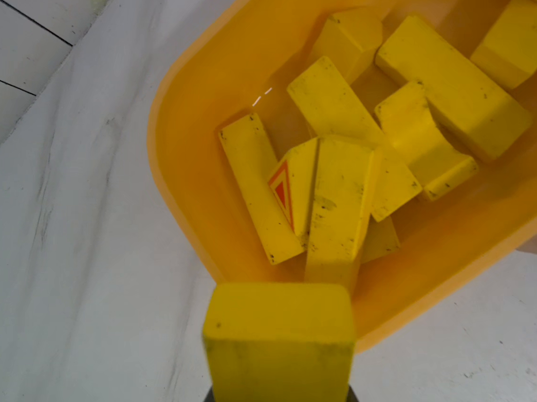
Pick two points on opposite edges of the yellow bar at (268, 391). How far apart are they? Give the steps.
True size ≈ 2.8 cm
Opposite edges: (213, 391), (347, 391)
Apparent size = 347 - 213 = 134 px
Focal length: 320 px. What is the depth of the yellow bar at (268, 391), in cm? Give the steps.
Distance = focal length * true size / apparent size = 320 * 2.8 / 134 = 6.7 cm
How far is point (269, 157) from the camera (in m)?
0.200
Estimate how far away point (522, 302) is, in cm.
18.9
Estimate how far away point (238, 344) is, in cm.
6.0
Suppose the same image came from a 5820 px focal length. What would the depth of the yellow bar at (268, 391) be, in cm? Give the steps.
Distance = focal length * true size / apparent size = 5820 * 2.8 / 134 = 121.6 cm
